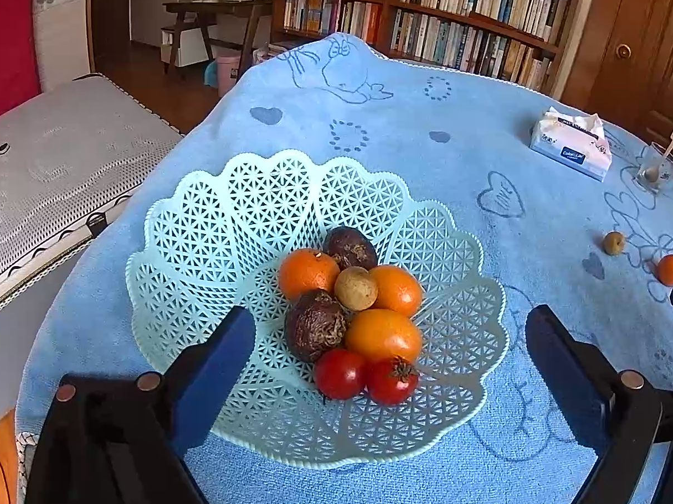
pixel of the pale green lattice basket = (214, 234)
bookshelf pixel = (425, 1)
pixel of the small tan fruit = (355, 289)
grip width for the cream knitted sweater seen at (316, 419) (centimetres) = No cream knitted sweater in view.
